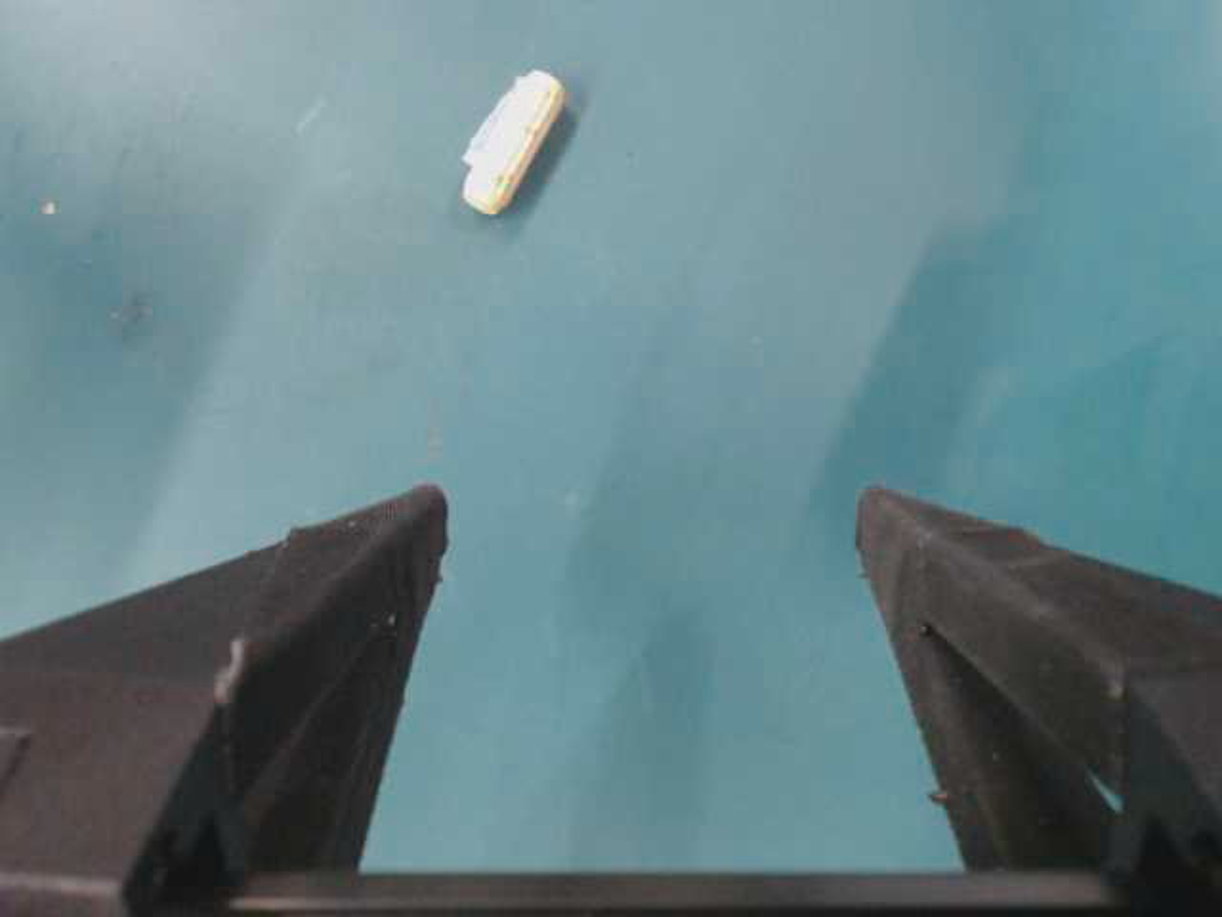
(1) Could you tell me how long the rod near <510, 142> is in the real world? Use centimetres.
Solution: 2.5 centimetres
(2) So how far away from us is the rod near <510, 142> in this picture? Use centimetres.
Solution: 19.6 centimetres
